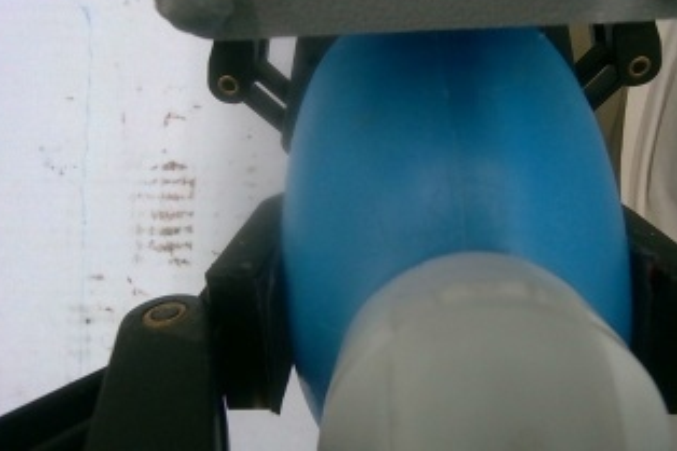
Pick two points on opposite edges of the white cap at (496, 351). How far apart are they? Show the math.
Actual size: about 3.4 cm
Edges: (341, 351), (630, 351)
Apparent size = 630 - 341 = 289 px
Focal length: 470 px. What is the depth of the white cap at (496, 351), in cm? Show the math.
Depth = focal length * actual size / apparent size = 470 * 3.4 / 289 = 5.5 cm
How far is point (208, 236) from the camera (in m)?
0.326
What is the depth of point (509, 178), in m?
0.068
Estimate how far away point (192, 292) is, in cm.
32.6
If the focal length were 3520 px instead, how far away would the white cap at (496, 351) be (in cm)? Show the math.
Depth = focal length * actual size / apparent size = 3520 * 3.4 / 289 = 41.4 cm
